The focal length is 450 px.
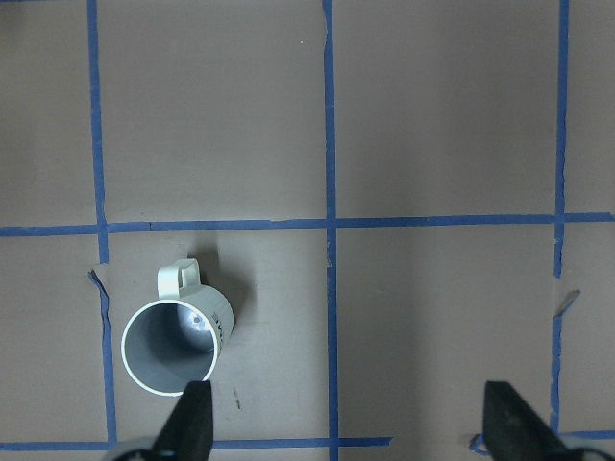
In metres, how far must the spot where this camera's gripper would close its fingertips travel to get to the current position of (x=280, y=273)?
0.32

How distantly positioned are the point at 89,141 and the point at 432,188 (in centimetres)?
36.0

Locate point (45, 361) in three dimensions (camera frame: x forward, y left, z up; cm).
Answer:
(47.9, 28.5, -13.9)

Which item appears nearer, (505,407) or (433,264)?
(505,407)

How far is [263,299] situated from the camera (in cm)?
47.4

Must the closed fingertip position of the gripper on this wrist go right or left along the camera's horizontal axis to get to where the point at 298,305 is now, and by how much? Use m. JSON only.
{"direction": "left", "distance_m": 0.025}

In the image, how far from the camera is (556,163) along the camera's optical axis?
463 millimetres

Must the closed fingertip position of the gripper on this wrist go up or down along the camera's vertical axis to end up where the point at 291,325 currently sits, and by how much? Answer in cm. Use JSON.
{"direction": "down", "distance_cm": 4.2}

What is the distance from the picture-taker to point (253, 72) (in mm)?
457

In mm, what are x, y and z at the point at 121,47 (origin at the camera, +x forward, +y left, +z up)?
(455, 193, 189)

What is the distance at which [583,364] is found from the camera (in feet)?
1.57

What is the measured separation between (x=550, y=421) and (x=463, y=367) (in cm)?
11.3

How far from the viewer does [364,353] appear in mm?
478

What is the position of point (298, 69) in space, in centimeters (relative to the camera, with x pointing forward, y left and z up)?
(45.7, 1.2, 16.7)

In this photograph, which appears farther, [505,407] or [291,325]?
[291,325]

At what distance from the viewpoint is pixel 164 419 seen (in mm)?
484

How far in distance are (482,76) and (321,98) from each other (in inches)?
6.58

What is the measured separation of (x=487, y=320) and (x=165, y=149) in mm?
384

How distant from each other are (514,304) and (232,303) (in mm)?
301

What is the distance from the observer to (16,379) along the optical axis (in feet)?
1.57

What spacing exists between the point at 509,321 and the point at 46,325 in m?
0.49

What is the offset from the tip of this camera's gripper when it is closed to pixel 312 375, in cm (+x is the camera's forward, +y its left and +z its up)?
(32.0, 1.0, -9.6)

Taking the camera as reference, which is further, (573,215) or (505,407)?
(573,215)

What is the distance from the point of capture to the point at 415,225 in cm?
46.8

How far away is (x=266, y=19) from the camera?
17.85 inches
